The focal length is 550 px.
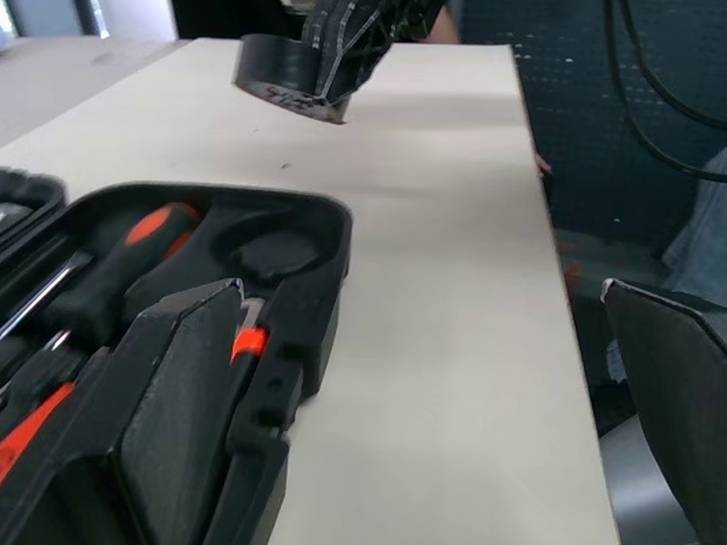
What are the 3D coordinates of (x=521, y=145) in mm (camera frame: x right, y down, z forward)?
(107, -86, 364)

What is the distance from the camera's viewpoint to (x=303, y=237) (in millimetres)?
237

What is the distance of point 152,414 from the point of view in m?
0.065

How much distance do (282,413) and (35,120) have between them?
0.385m

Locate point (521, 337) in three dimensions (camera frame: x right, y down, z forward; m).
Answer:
(0.060, 0.025, 0.206)

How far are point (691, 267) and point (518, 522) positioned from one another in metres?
0.766

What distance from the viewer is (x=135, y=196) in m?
0.257

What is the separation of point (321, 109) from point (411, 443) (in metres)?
0.130

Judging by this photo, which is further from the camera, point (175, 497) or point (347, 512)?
point (347, 512)

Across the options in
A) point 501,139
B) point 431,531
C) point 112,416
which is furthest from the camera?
point 501,139

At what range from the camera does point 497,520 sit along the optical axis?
14.4 centimetres

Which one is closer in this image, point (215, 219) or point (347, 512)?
point (347, 512)

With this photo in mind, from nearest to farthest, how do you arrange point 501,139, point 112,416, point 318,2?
point 112,416 → point 318,2 → point 501,139

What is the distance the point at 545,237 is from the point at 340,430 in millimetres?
152

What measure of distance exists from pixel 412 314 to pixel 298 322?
54 millimetres

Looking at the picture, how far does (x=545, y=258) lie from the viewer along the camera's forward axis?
0.826ft

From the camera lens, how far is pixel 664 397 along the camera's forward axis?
0.081 meters

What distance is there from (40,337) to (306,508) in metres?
0.112

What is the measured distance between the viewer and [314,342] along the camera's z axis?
0.568 feet

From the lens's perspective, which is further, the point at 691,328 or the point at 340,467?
the point at 340,467

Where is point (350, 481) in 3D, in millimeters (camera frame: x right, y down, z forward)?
(-4, 60, 155)

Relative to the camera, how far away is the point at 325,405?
0.589ft

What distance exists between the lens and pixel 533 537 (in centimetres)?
14.0
